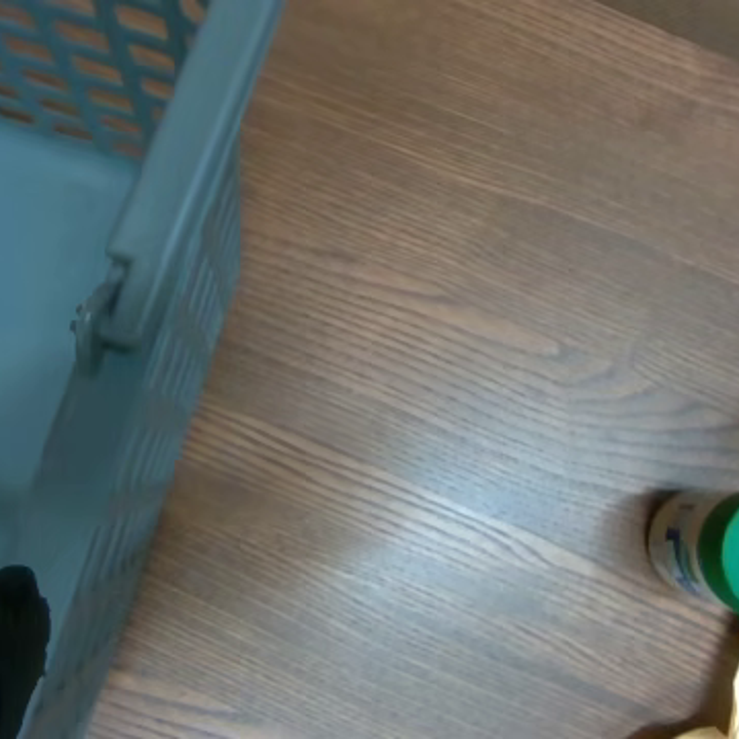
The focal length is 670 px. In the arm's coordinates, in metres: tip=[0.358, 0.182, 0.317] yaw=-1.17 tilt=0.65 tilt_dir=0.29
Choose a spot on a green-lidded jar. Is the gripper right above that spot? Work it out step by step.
Green-lidded jar: at (729, 540)
Going straight down, the gripper lands at: (327, 522)
Error right in the picture ≈ 0.173 m
Error up in the picture ≈ -0.003 m
Picture right, in the arm's axes = (cos(yaw), sin(yaw)) = (cos(-1.17), sin(-1.17)) = (0.390, -0.921)
Picture up, in the arm's axes = (-sin(yaw), cos(yaw)) = (0.921, 0.390)
Move = error right × picture right + error up × picture up = 0.173 × (0.390, -0.921) + (-0.003) × (0.921, 0.390) = (0.065, -0.161) m
New position = tip + move = (0.358, 0.182) + (0.065, -0.161) = (0.423, 0.021) m
Distance to move = √(0.065² + (-0.161)²) = 0.174 m
Lined up (within 0.02 m)? 0.174 ≥ 0.02, so no
